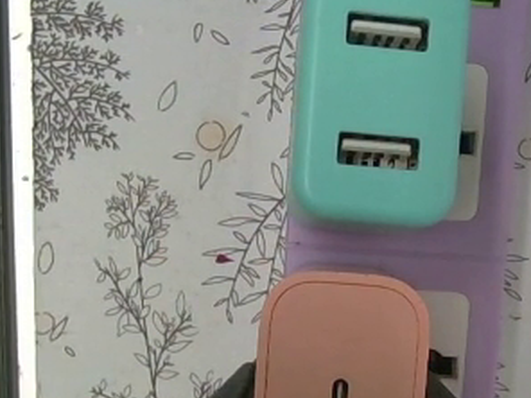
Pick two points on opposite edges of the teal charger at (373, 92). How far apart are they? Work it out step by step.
Physical span ≈ 2.5 cm
Endpoints: (294, 88), (461, 98)
Apparent span = sqrt((461 - 294)^2 + (98 - 88)^2) = 167 px
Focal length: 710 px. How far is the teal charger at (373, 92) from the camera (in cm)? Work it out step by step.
Depth = focal length * physical span / apparent span = 710 * 2.5 / 167 = 10.6 cm
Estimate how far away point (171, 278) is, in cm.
18.1
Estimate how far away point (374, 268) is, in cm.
15.4
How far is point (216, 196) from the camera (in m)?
0.18
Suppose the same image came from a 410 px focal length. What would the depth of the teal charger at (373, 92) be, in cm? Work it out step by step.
Depth = focal length * physical span / apparent span = 410 * 2.5 / 167 = 6.1 cm
